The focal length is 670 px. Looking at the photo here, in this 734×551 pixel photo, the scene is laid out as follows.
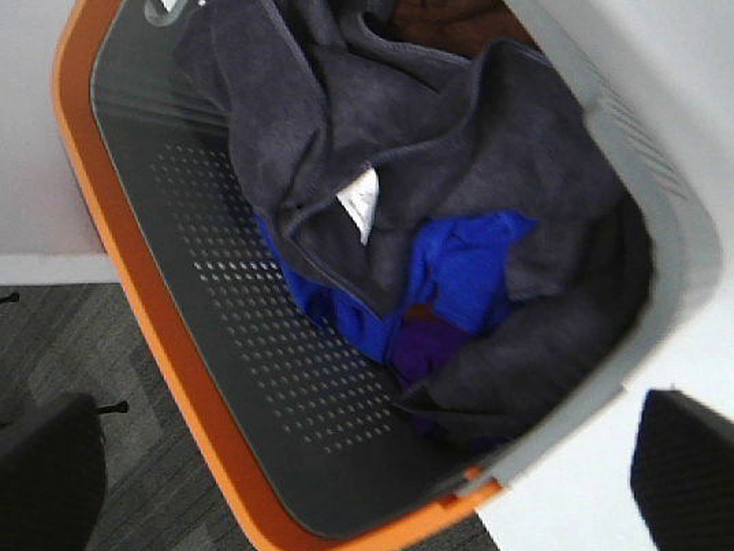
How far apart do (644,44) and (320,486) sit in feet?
1.08

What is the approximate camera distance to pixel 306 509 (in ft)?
1.22

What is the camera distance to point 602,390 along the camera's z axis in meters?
0.24

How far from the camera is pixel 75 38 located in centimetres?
45.1

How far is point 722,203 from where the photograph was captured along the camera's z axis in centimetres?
38.8

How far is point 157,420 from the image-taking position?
6.068 feet

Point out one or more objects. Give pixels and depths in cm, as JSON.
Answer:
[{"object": "grey basket", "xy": [209, 279], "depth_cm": 44.9}, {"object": "small white label", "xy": [360, 207], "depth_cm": 37.0}, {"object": "brown cloth", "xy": [454, 6], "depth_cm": 44.3}, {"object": "bright blue cloth", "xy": [461, 272], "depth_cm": 41.2}, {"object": "towel", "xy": [305, 88], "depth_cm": 43.5}]

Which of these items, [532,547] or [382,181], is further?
[532,547]

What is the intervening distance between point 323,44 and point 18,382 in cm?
223.6

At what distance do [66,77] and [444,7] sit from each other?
0.851 feet

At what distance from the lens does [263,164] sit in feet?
1.46

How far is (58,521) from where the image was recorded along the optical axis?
0.10 metres

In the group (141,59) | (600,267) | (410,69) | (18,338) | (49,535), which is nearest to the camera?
(49,535)

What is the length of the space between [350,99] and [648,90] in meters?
0.18

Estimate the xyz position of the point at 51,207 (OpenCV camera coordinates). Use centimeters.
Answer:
(-21.0, -4.6, 45.2)

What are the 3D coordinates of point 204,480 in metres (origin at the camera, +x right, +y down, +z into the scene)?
(-0.413, 0.520, 1.734)

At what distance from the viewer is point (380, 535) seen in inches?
11.41

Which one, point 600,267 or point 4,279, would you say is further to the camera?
point 4,279
